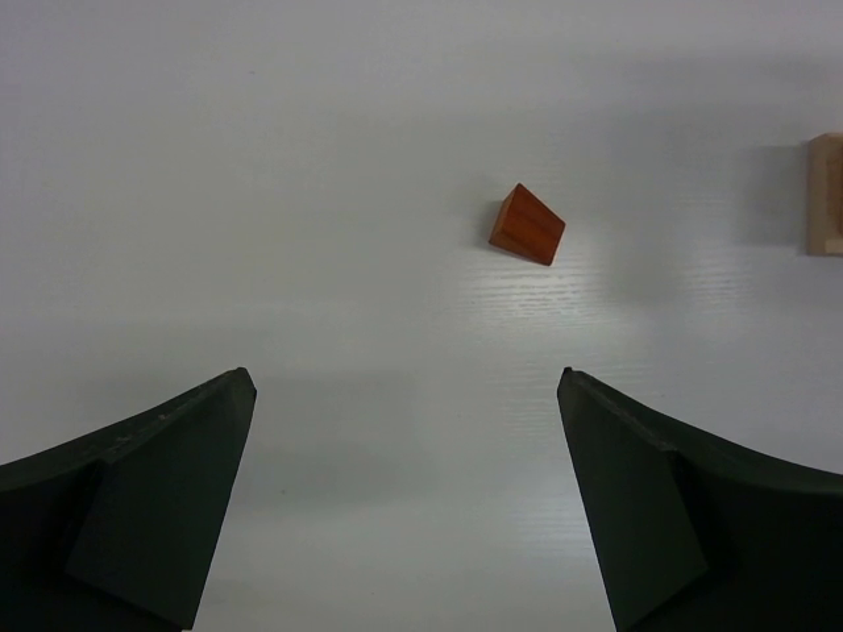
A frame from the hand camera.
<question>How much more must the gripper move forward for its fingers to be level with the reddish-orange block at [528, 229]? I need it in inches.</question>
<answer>5.8 in.</answer>
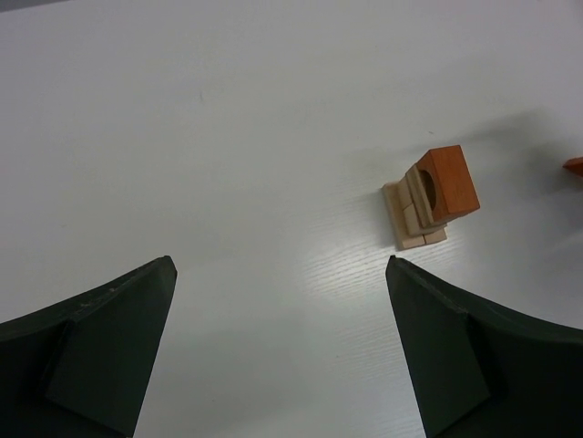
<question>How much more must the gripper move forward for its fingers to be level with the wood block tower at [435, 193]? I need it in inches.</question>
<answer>5.5 in.</answer>
